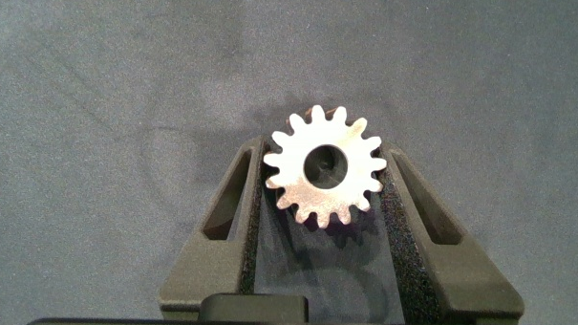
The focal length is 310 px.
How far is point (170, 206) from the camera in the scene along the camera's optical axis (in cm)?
12.5

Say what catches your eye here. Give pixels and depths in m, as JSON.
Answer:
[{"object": "planetary gear", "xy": [324, 165], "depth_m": 0.123}]

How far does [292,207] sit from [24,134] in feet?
0.349

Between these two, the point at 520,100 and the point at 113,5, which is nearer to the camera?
the point at 113,5

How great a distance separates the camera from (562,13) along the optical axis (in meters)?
0.137

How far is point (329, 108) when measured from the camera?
0.128 metres

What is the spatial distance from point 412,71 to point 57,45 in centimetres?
14.1

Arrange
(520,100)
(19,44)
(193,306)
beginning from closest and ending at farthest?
(193,306)
(19,44)
(520,100)

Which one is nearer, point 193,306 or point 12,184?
point 193,306

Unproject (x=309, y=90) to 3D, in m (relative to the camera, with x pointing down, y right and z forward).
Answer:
(-0.030, 0.008, 0.127)

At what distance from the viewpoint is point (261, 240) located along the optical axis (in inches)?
5.13

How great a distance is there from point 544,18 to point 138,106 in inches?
7.07

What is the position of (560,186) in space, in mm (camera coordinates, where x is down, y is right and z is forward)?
(11, 128, 143)

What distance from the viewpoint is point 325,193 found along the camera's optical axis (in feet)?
0.353

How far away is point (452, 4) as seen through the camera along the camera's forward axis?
13.1 cm

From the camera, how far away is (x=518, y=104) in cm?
13.8

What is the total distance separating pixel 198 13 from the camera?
120 mm

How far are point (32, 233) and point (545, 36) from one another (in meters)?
0.232
